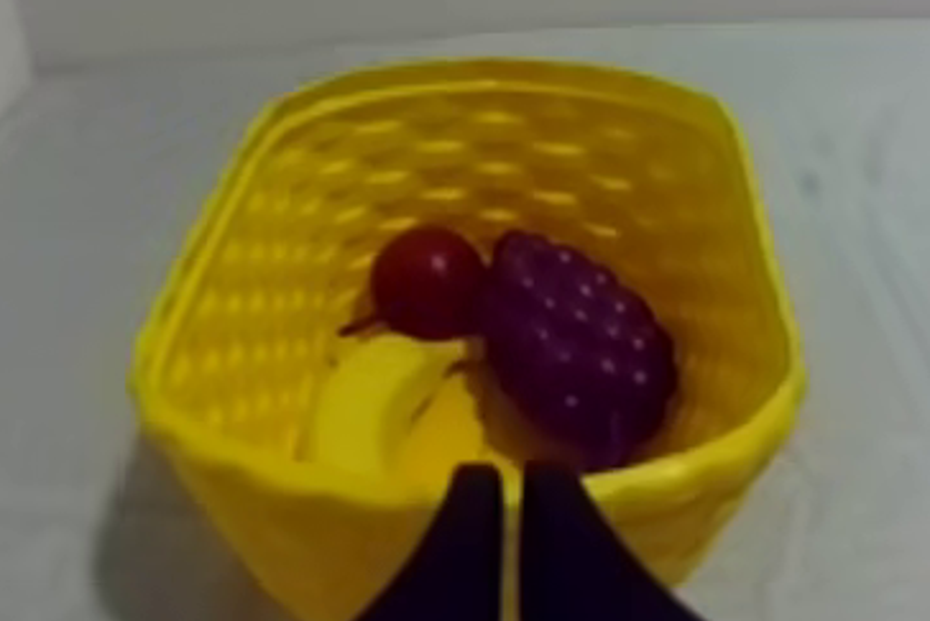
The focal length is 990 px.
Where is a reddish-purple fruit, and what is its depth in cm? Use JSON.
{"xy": [573, 336], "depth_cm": 35.6}
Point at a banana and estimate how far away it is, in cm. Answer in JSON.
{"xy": [389, 369], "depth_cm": 37.8}
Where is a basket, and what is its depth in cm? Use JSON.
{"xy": [484, 146], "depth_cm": 41.1}
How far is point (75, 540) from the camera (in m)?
0.351
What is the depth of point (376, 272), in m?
0.406
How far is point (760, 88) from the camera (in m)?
0.578
